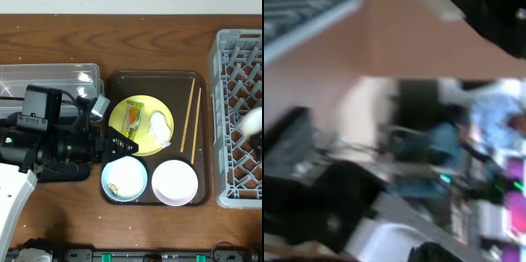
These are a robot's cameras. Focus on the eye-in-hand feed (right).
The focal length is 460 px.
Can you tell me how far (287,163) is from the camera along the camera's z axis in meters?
0.603

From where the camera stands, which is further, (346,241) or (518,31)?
(346,241)

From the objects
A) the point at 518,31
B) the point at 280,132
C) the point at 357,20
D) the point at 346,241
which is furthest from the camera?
the point at 357,20

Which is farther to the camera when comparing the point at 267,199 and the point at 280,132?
the point at 280,132

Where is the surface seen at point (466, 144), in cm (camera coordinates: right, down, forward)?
(44.4, 8.5, 329.1)

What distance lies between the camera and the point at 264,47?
1.652 ft

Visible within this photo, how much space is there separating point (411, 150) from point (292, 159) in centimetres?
272.3

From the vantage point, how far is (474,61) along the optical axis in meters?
0.959

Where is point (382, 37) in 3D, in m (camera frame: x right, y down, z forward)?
(-0.027, -0.195, 0.973)

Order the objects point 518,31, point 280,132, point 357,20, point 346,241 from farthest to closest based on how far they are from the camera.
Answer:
point 357,20 > point 280,132 > point 346,241 > point 518,31

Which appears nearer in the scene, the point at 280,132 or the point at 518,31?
the point at 518,31

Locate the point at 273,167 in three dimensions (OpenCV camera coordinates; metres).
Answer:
(-0.151, 0.046, 0.560)

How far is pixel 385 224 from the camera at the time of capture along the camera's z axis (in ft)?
1.457

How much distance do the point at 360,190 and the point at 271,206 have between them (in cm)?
10.0

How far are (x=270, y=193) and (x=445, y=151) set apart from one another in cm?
286.0

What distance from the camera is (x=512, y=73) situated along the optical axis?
0.955 metres

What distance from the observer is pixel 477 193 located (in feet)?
10.978

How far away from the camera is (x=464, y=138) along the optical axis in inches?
129.50

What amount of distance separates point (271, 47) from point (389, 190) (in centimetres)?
21.1

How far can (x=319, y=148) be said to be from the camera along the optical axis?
0.724 metres

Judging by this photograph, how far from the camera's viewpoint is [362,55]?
941 millimetres

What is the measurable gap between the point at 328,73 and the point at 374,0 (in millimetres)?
245
